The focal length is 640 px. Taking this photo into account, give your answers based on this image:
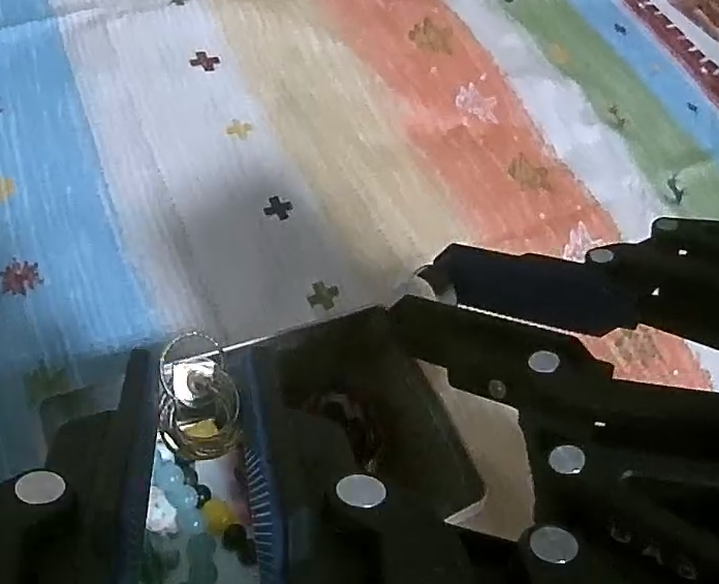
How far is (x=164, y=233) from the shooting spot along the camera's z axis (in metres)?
0.314

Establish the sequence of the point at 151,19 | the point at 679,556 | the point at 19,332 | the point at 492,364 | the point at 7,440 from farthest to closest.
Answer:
the point at 151,19, the point at 19,332, the point at 7,440, the point at 492,364, the point at 679,556

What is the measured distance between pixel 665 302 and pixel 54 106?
327 mm

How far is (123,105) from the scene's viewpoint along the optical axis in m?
0.341

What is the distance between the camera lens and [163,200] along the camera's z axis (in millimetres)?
323

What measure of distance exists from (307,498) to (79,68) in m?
0.348

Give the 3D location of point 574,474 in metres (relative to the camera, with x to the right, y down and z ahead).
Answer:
(0.040, 0.033, 0.107)

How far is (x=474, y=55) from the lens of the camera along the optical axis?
0.479 m

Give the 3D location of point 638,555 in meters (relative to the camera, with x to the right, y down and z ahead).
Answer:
(0.049, 0.044, 0.093)

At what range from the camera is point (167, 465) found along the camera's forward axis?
25.3 centimetres

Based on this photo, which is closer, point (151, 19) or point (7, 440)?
point (7, 440)

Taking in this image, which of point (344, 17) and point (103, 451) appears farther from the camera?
point (344, 17)

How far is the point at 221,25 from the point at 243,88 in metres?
0.062

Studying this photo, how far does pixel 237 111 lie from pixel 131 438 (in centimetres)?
31.0

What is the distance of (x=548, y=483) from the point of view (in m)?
0.109

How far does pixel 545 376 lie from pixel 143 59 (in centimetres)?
33.2

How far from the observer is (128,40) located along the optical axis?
0.365 m

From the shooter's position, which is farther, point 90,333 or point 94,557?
point 90,333

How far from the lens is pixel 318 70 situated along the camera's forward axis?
1.334 ft

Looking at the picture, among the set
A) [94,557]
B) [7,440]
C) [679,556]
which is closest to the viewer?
[94,557]

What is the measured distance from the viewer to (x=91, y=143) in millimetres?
323

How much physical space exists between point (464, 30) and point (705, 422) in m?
0.452

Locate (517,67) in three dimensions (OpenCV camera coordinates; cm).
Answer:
(13.6, -17.6, 49.0)
